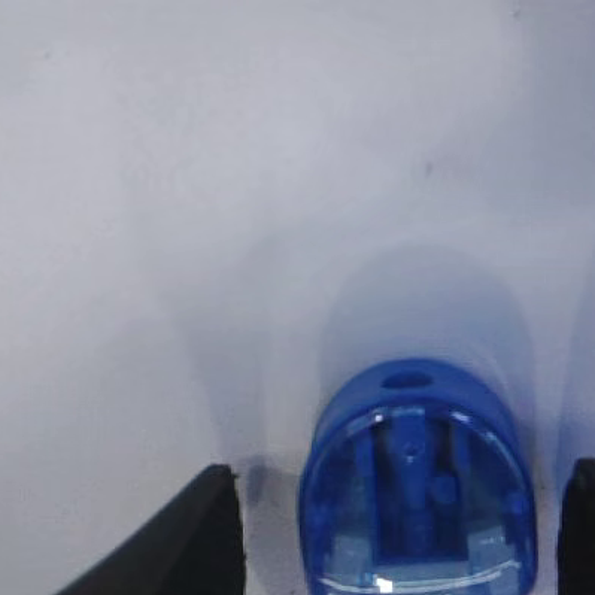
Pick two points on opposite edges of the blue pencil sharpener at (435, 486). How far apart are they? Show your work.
Actual size ≈ 3.4 cm
Edges: (300, 499), (528, 478)
Apparent size = √((528 − 300)² + (499 − 478)²) = 229 px
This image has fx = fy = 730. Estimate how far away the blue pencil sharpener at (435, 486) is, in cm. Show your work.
Depth = focal length × actual size ÷ apparent size = 730 × 3.4 ÷ 229 = 10.8 cm
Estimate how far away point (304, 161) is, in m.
0.11
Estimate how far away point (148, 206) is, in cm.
11.6
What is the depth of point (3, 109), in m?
0.11
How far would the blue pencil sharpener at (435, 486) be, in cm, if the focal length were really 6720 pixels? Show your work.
Depth = focal length × actual size ÷ apparent size = 6720 × 3.4 ÷ 229 = 99.8 cm
